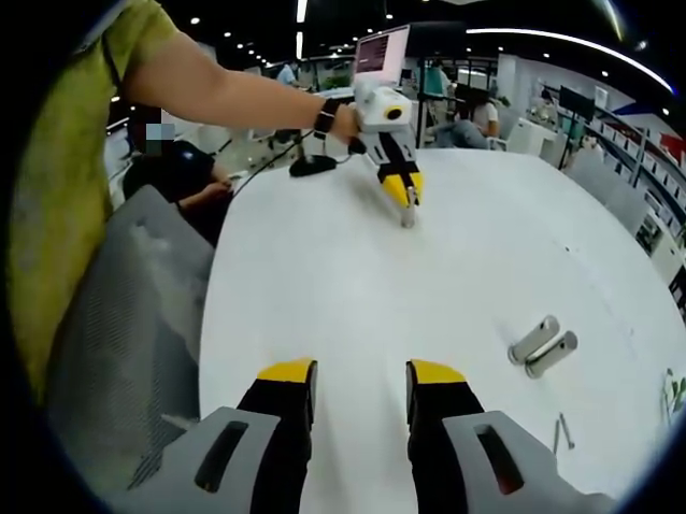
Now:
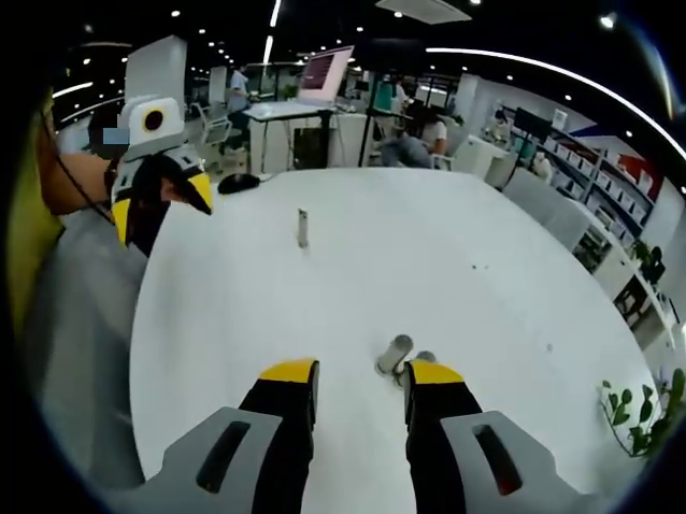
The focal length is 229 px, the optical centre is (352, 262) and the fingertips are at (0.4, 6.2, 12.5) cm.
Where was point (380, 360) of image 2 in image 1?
[515, 347]
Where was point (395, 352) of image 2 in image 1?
[539, 335]
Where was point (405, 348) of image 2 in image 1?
[552, 331]
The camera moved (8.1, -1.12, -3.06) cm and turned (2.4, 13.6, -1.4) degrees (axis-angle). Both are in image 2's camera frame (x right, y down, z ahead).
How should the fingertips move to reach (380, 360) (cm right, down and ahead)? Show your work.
Same point in image 1: (515, 347)
Lens distortion: too large to triangulate
Depth ~ 23.0 cm
Right of the camera ~ 3.0 cm
Down from the camera ~ 10.5 cm
From the fingertips = (right, down, depth) - fingertips = (3.0, 10.5, 23.0) - (0.4, 6.2, 12.5) = (2.6, 4.3, 10.5) cm
Between the fingers? no
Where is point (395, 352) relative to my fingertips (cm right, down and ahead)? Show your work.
Same point in image 1: (539, 335)
Lens distortion: too large to triangulate
Depth ~ 19.6 cm
Right of the camera ~ 3.9 cm
Down from the camera ~ 8.2 cm
From the fingertips = (right, down, depth) - fingertips = (3.9, 8.2, 19.6) - (0.4, 6.2, 12.5) = (3.5, 2.0, 7.1) cm
Between the fingers? no
